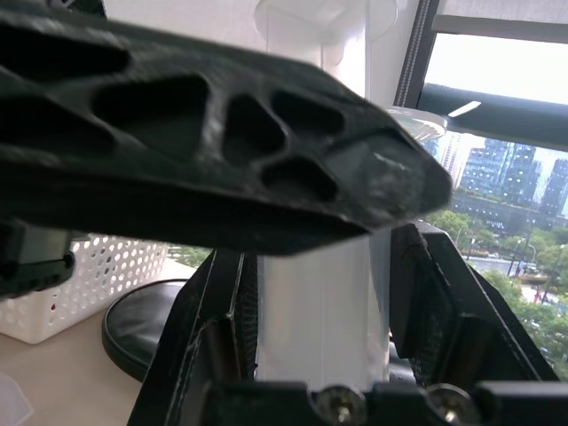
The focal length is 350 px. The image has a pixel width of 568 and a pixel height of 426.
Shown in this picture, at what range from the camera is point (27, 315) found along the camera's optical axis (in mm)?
312

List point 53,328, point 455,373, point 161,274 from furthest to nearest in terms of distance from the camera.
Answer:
point 161,274 → point 53,328 → point 455,373

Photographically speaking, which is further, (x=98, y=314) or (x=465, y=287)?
(x=98, y=314)

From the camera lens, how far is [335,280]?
0.08 m

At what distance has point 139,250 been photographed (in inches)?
15.24

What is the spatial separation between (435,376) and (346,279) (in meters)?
0.03

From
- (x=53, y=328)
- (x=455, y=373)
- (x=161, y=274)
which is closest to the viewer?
(x=455, y=373)

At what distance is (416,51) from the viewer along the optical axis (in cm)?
54.9

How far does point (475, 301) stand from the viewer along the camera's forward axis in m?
0.06

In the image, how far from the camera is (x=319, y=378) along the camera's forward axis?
8.1 cm

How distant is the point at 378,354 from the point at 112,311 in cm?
33.9

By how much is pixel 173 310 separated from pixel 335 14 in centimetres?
7.7

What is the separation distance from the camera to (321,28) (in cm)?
8.6

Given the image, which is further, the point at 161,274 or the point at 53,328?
the point at 161,274

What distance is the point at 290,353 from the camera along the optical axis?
0.272 feet

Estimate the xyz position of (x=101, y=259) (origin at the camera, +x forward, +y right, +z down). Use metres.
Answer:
(0.333, -0.169, 0.046)

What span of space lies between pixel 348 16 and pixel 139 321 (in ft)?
1.16

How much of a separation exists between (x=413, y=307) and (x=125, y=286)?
37.2 centimetres

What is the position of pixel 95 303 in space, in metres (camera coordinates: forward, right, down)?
(0.340, -0.178, 0.089)

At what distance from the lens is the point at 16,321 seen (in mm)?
317

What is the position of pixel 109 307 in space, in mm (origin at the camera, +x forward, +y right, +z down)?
(352, -170, 97)
